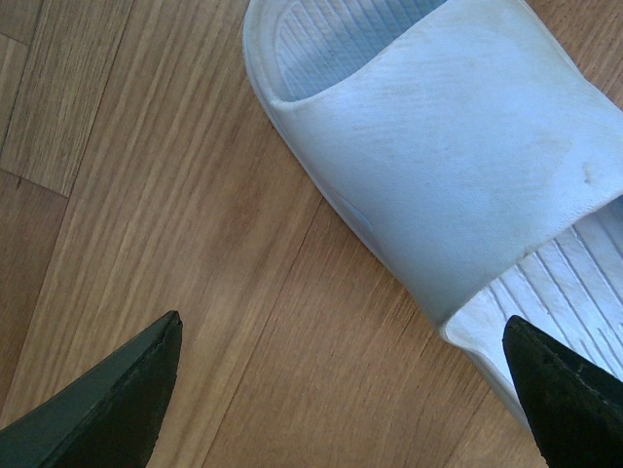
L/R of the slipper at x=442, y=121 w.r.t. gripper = Right
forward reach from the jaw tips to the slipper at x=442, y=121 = 3 centimetres
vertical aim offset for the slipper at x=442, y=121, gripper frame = Up by 4 centimetres
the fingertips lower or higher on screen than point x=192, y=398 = Higher
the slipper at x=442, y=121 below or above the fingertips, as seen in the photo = Above
